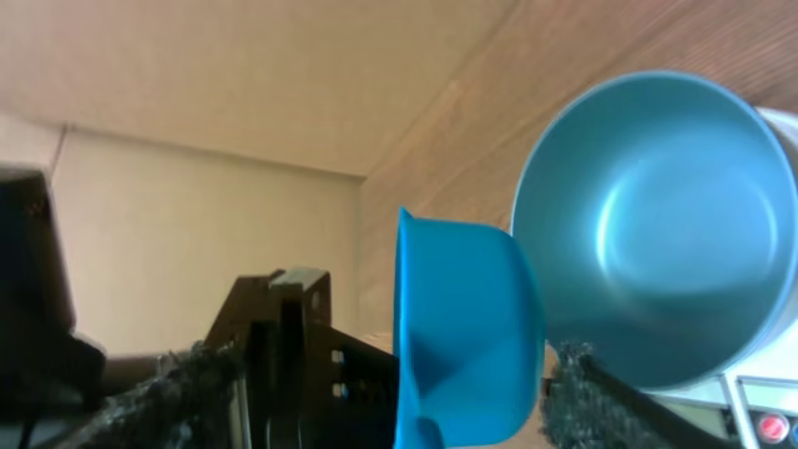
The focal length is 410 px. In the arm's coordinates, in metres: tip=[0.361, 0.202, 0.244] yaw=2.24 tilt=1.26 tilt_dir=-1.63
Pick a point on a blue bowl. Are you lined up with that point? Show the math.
Blue bowl: pixel (652, 226)
Where the gripper would land, going straight down: (758, 357)
Error right in the picture ≈ -0.076 m
Error up in the picture ≈ 0.075 m
Picture right, in the arm's axes = (cos(yaw), sin(yaw)) = (cos(2.24), sin(2.24)) = (-0.620, 0.784)
Picture up, in the arm's axes = (-sin(yaw), cos(yaw)) = (-0.784, -0.620)
Move = error right · picture right + error up · picture up = -0.076 · (-0.620, 0.784) + 0.075 · (-0.784, -0.620) = (-0.012, -0.106) m
New position = tip + move = (0.361, 0.202) + (-0.012, -0.106) = (0.349, 0.096) m
Distance to move = √((-0.012)² + (-0.106)²) = 0.107 m
Lined up (within 0.02 m)? 0.107 ≥ 0.02, so no
